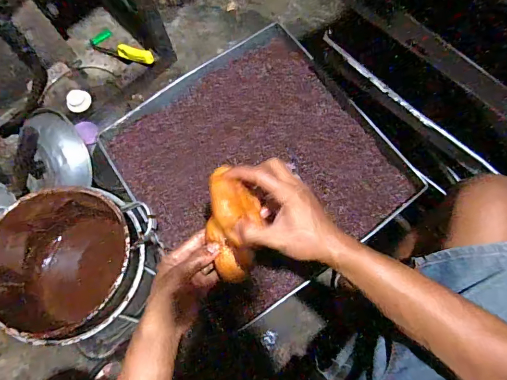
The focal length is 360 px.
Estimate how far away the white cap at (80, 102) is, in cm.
88.7
